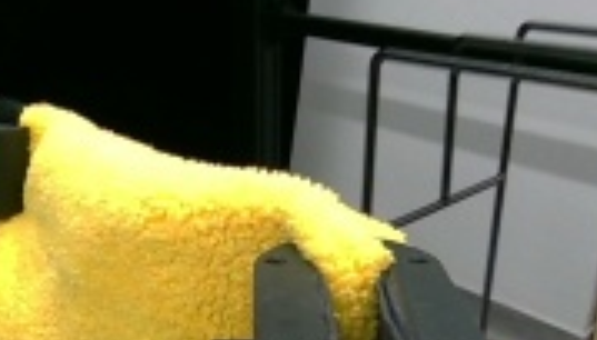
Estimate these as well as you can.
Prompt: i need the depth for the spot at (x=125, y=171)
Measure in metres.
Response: approximately 0.149 metres

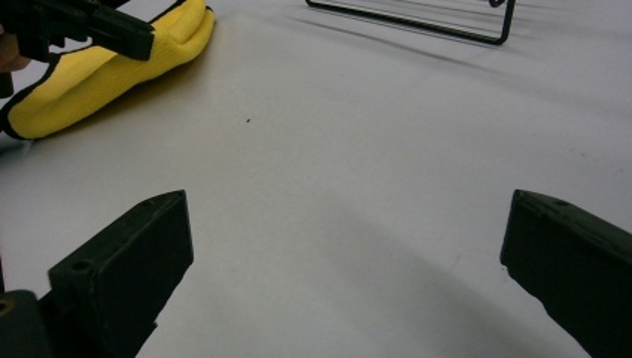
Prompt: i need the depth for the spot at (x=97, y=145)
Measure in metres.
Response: approximately 0.278 metres

